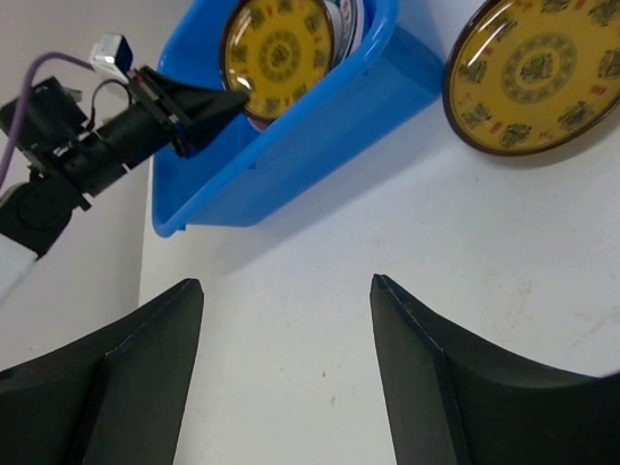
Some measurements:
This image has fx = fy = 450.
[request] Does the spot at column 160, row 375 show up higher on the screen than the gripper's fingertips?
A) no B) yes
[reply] A) no
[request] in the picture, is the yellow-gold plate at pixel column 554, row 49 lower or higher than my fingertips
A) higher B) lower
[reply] A) higher
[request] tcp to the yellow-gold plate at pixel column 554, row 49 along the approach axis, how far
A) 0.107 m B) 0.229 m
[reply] B) 0.229 m
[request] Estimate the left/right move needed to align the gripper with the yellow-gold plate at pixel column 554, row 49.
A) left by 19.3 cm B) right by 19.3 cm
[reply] B) right by 19.3 cm
